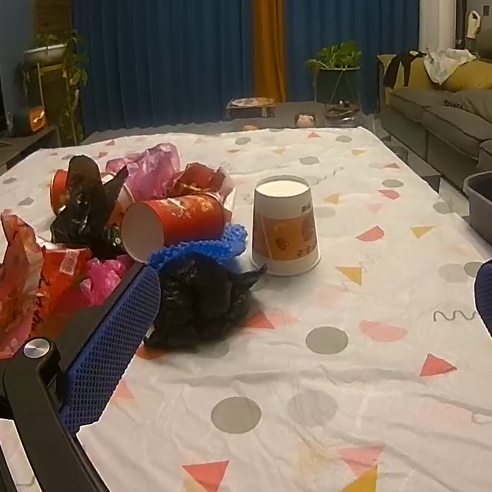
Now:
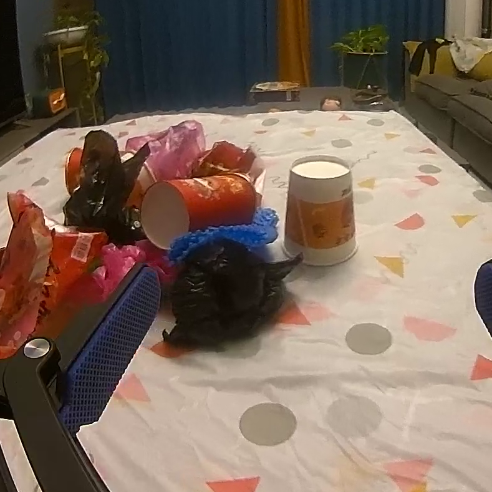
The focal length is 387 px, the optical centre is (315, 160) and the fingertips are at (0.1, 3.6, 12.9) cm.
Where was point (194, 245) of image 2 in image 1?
[168, 258]
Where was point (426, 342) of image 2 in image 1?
[380, 343]
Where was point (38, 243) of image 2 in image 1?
[30, 259]
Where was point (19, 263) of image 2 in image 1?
[14, 277]
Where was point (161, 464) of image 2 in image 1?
[145, 452]
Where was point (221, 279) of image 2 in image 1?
[192, 289]
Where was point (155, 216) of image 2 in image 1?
[134, 233]
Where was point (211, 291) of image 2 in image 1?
[185, 299]
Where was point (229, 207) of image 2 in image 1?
[200, 225]
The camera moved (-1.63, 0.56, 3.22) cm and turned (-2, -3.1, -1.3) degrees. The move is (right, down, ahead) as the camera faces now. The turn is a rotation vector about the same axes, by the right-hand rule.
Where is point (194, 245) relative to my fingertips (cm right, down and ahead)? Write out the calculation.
Same point in image 1: (168, 258)
Lens distortion: too large to triangulate
Estimated depth ≈ 23.6 cm
Right of the camera ≈ -7.8 cm
Down from the camera ≈ 5.5 cm
Offset = (right, down, depth) - fingertips = (-7.8, 5.5, 23.6) - (0.1, 3.6, 12.9) = (-7.9, 1.9, 10.7) cm
Between the fingers? no
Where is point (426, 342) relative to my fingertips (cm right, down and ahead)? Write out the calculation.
Same point in image 1: (380, 343)
Lens distortion: too large to triangulate
Estimated depth ≈ 24.0 cm
Right of the camera ≈ 7.8 cm
Down from the camera ≈ 12.7 cm
Offset = (right, down, depth) - fingertips = (7.8, 12.7, 24.0) - (0.1, 3.6, 12.9) = (7.7, 9.1, 11.1) cm
Between the fingers? no
